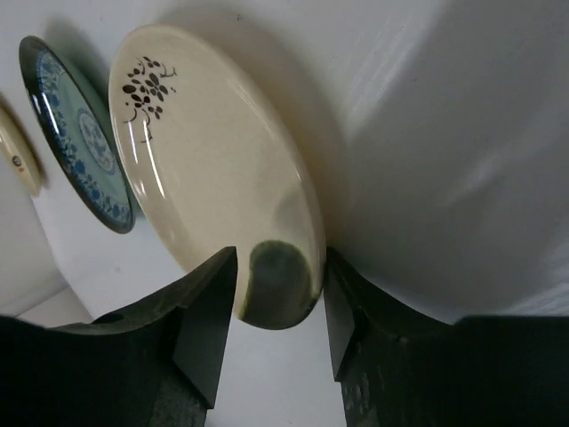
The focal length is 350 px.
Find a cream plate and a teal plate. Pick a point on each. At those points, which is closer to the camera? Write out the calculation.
Cream plate: pixel (212, 162), depth ≈ 16.7 cm
Teal plate: pixel (72, 115), depth ≈ 28.6 cm
Compare the depths: 16.7 < 28.6
Answer: cream plate
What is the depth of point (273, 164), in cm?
13.9
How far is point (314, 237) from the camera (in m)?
0.133
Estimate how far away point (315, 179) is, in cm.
13.7
